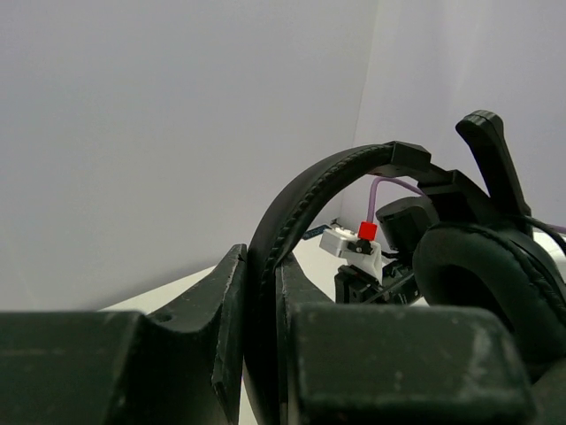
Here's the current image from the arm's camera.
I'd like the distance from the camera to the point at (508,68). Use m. Around 0.640 metres
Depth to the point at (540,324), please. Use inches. Around 6.4 inches
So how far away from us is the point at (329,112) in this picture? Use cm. Around 87.8 centimetres
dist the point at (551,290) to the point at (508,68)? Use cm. Around 65.0 centimetres
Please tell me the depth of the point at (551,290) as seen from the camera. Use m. Around 0.158 metres
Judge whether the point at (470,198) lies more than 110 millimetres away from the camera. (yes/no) Yes
